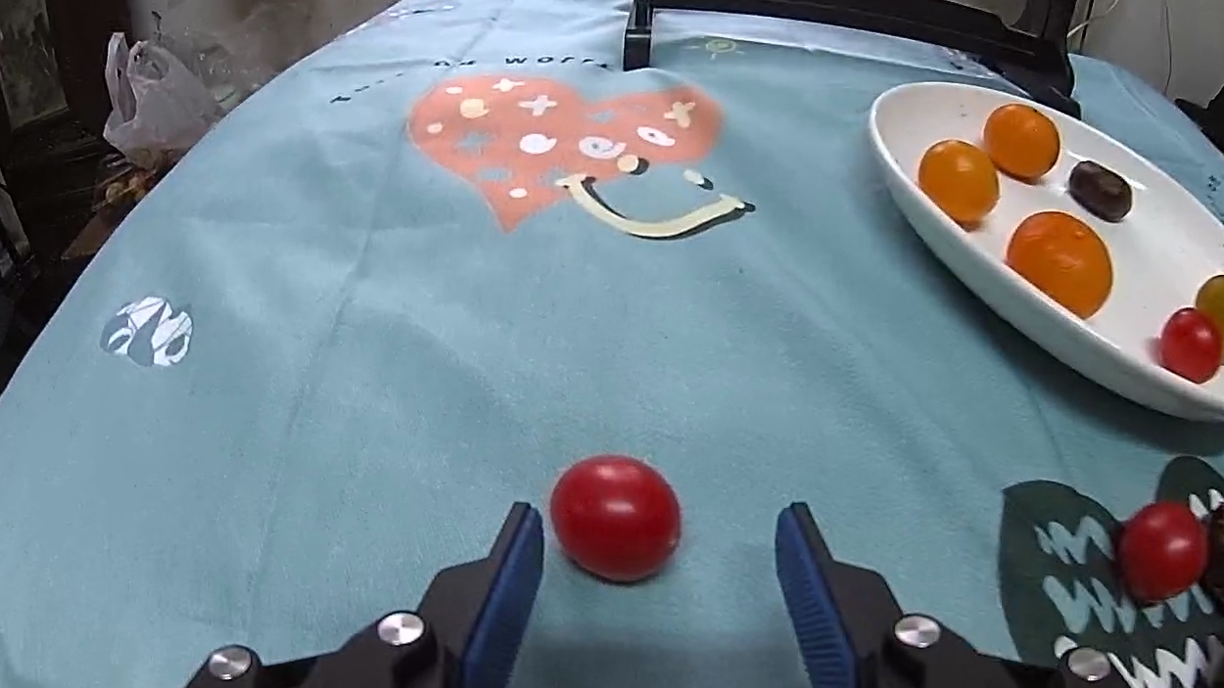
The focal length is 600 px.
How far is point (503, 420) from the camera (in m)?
0.162
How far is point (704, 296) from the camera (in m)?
0.200
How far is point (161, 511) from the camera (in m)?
0.128
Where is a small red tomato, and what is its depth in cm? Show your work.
Position in the image: (610, 507)
Edge pixels: (561, 475), (668, 556)
Span in the image = sqrt((668 - 561)^2 + (556 - 475)^2) = 134 px
Physical span ≈ 3.0 cm
Depth = focal length * physical span / span in the image = 600 * 3.0 / 134 = 13.4 cm
